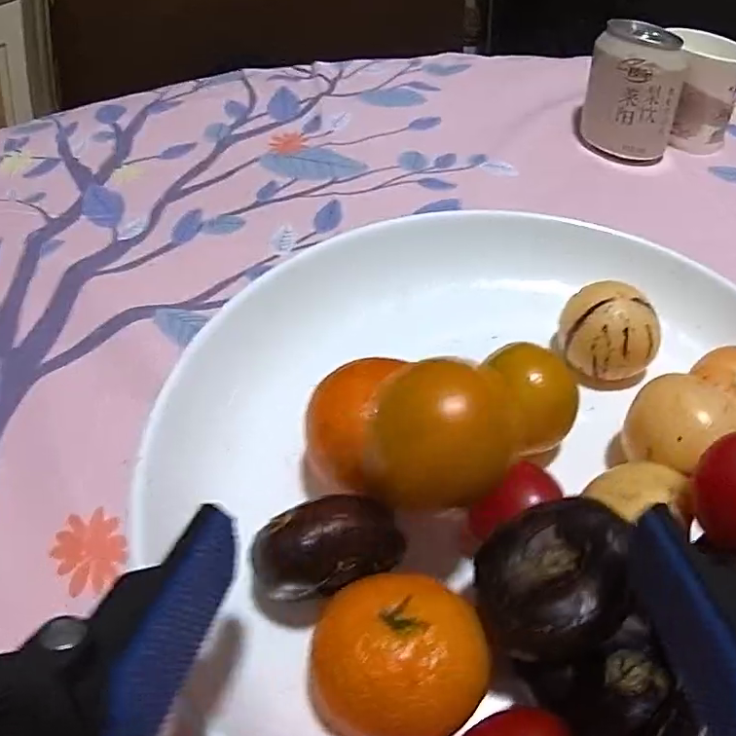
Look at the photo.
Looking at the orange tomato at 443,425, how wide is it? [centimeters]
Answer: 4.0
Which has more distance from the camera: the orange fruit at 400,654 or the orange tomato at 443,425?
Answer: orange tomato
